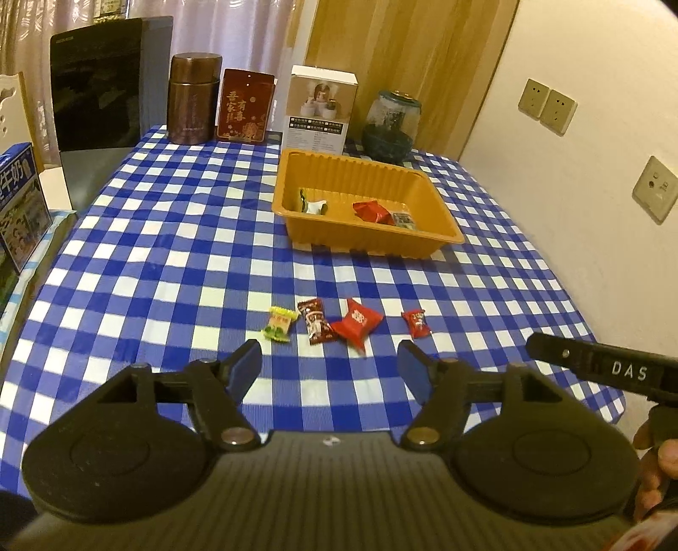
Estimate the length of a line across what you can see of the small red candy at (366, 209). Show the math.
True size: about 6.2 cm
Opposite edges: (353, 208), (390, 213)
Apparent size = sqrt((390 - 353)^2 + (213 - 208)^2) = 37 px
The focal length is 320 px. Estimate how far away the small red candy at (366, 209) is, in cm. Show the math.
Depth = focal length * true size / apparent size = 320 * 6.2 / 37 = 53.6 cm
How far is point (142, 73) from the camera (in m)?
0.598
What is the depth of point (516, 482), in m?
0.040
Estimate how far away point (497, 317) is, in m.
0.415
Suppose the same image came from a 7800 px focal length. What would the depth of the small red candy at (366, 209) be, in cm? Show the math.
Depth = focal length * true size / apparent size = 7800 * 6.2 / 37 = 1307.0 cm
